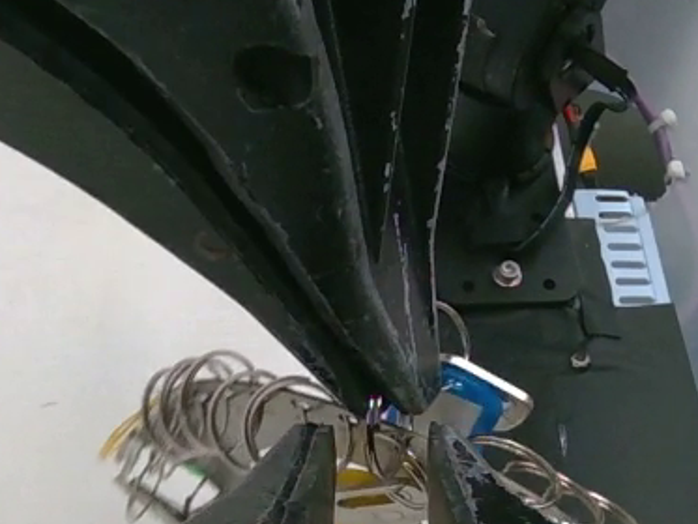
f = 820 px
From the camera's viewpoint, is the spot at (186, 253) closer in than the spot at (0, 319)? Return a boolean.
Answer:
True
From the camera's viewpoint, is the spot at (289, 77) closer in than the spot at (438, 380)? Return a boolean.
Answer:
True
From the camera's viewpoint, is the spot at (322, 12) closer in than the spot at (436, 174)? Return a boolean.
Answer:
True
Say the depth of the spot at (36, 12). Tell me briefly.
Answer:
Looks like 7.8 cm.
